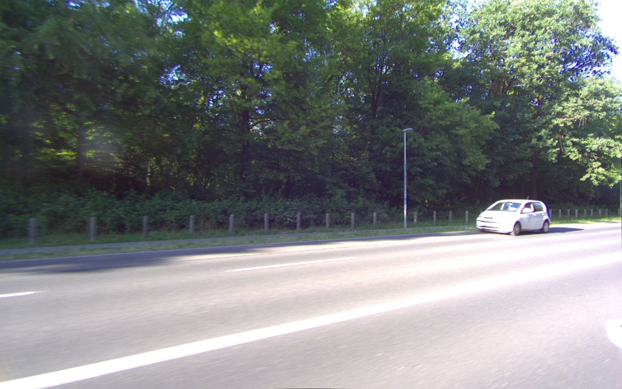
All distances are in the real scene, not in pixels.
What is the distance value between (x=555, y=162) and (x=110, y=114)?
33.9 m

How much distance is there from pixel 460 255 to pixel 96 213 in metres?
13.0

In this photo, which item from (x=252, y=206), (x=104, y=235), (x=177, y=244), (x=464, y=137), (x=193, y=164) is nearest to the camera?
(x=177, y=244)

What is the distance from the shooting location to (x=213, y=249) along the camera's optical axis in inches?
335

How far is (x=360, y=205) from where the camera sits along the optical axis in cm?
1912

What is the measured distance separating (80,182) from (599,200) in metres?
46.9

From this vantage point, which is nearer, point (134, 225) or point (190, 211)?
point (134, 225)

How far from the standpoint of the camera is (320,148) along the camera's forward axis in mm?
19001

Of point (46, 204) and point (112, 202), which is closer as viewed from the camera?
point (46, 204)

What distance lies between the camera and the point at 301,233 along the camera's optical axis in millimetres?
12516

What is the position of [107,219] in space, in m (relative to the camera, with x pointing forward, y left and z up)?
(12.41, 8.03, -0.84)

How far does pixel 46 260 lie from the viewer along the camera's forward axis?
23.0 feet

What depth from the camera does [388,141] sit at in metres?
21.1

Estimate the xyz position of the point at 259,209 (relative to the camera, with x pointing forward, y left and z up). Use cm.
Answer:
(1525, 259, -56)

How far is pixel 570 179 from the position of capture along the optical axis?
106 feet

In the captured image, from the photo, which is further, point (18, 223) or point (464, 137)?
point (464, 137)

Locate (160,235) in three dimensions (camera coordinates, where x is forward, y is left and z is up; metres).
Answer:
(12.14, 5.83, -1.42)

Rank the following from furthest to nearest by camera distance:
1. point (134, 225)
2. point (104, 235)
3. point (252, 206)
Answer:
point (252, 206) → point (134, 225) → point (104, 235)

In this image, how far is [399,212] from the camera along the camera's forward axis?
20540mm

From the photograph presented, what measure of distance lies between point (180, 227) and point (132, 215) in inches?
75.2

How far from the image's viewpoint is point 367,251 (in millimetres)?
8388

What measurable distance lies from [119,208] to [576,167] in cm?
3967

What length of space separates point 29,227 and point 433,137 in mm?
20222
